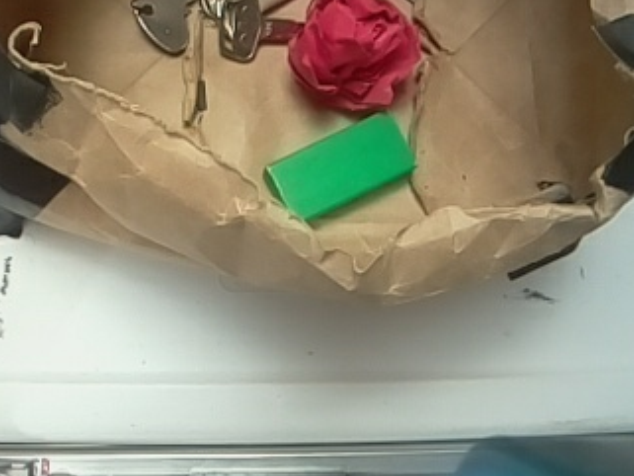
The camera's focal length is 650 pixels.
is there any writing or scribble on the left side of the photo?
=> yes, there's some small dark handwriting near the left edge.
Is the red flower at (352, 42) further back in the scene than point (492, 289)? Yes or no?
=> No
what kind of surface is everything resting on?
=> it's all resting on a plain white surface with a few dark marks.
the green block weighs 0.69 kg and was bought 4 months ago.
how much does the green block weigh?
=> the green block weighs 0.69 kg.
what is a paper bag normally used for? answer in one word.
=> carrying
What distance is the white tabletop at (269, 350) from the camera at? Report lengths in inches. No need to be exact.
=> Measured from the camera, the white tabletop at (269, 350) is 11 inches away.
